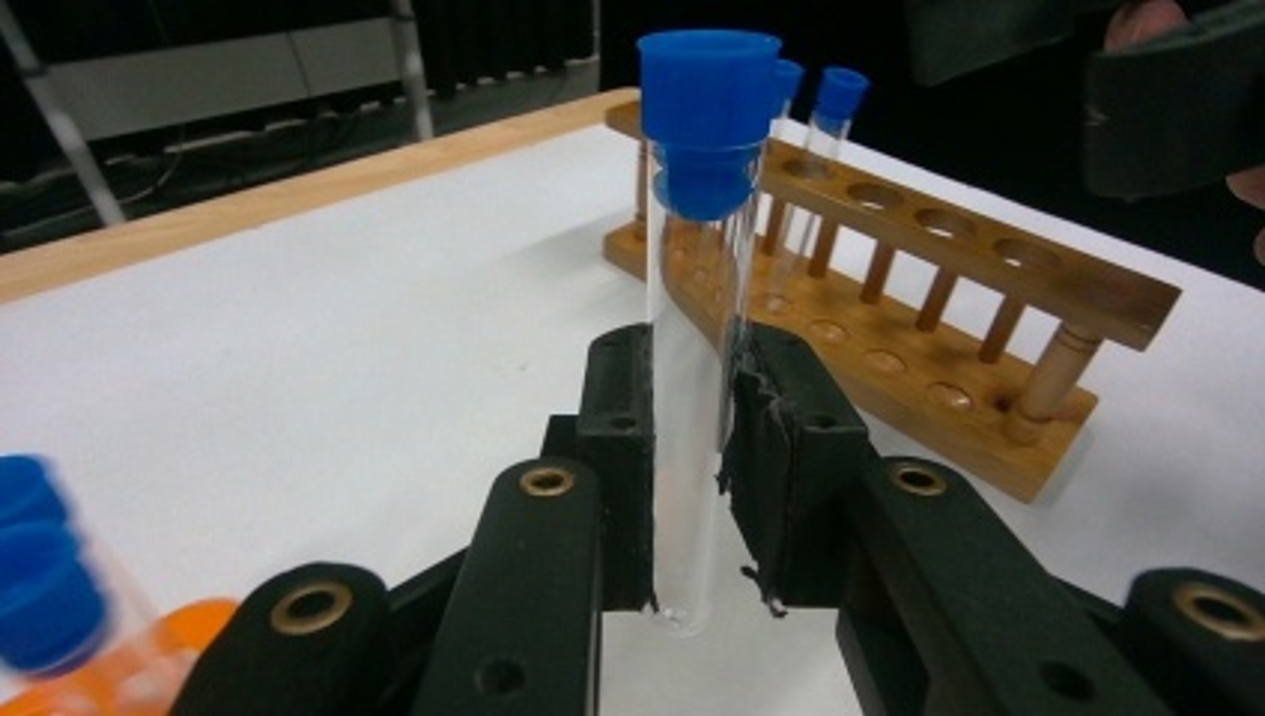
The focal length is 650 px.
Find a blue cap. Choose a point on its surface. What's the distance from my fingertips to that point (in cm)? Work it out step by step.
Where the fingertips would meet: pixel (687, 402), depth ≈ 11.4 cm
Blue cap: pixel (49, 598), depth ≈ 8.9 cm
Forward = object depth − fingertip depth = 8.9 − 11.4 = -2.5 cm
Right of the fingertips ≈ -9.1 cm
Down from the fingertips ≈ 2.6 cm
Straight-line distance = √(forward² + right² + down²) = √((-2.5)² + (-9.1)² + 2.6²) = 9.8 cm
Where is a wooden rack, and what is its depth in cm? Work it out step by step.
Location: (994, 410)
Edges: (895, 425), (976, 214)
Apparent size = √((976 − 895)² + (425 − 214)²) = 226 px
True size ≈ 9.1 cm
Depth = focal length × true size ÷ apparent size = 650 × 9.1 ÷ 226 = 26.2 cm
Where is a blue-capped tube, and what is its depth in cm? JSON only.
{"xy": [705, 67], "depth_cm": 5.9}
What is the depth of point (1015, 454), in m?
0.249
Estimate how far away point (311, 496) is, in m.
0.240
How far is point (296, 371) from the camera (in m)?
0.290
